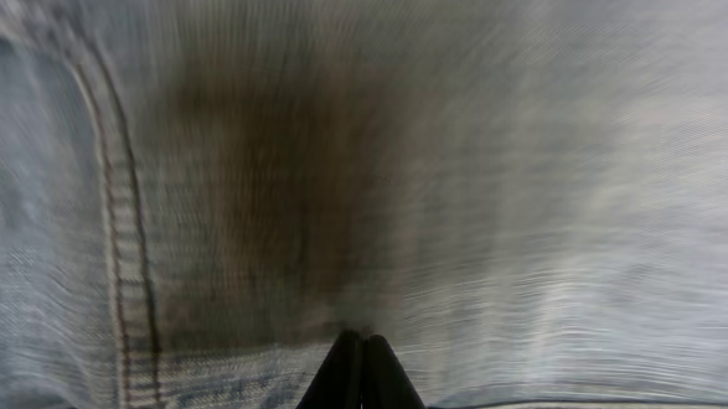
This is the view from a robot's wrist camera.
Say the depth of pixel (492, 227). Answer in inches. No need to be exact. 4 in
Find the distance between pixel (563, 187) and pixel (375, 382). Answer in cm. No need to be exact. 8 cm
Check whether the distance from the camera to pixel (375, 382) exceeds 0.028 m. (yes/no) yes
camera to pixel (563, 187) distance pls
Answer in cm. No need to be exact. 11 cm
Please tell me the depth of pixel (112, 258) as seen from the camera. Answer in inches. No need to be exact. 4 in
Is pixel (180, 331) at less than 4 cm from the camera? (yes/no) no
